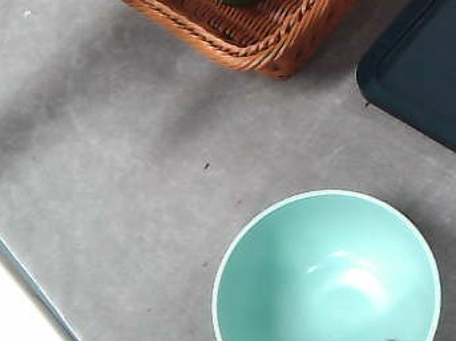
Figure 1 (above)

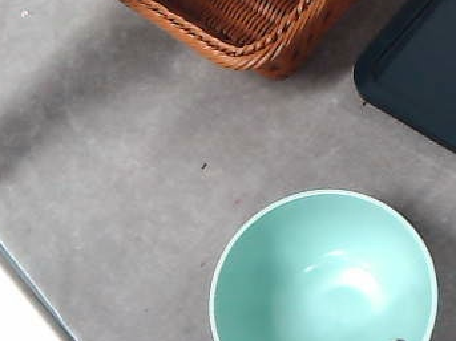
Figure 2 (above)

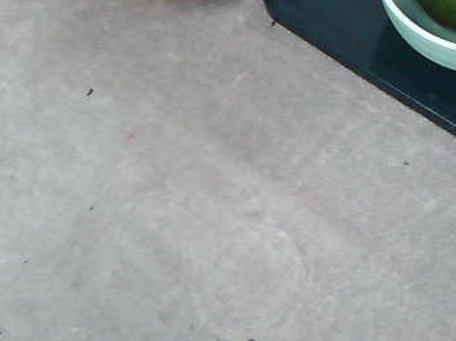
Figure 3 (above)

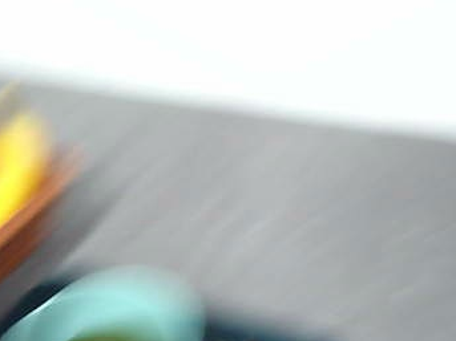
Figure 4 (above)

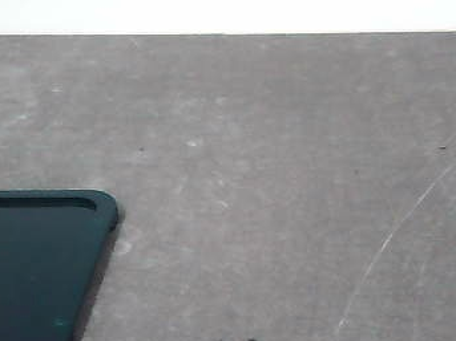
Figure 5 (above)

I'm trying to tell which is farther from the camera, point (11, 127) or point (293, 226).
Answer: point (11, 127)
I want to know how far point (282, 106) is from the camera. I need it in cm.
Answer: 51.9 centimetres
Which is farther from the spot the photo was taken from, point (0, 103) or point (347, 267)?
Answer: point (0, 103)
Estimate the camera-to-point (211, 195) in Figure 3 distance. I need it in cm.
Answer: 33.9 centimetres
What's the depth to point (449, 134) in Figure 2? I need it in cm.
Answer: 37.5 centimetres
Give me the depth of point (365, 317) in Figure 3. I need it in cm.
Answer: 29.6 centimetres
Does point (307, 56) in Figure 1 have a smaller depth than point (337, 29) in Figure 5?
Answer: yes
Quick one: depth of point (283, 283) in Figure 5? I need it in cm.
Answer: 31.5 centimetres
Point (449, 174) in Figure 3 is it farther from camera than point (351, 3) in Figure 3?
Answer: no
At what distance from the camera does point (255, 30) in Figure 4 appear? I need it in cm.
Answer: 72.8 centimetres
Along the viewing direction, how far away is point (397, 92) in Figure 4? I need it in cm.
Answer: 69.9 centimetres
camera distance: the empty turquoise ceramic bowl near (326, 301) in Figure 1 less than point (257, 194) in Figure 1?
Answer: yes
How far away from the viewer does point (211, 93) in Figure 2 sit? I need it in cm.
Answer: 47.4 centimetres
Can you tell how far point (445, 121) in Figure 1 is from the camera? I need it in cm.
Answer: 38.1 centimetres
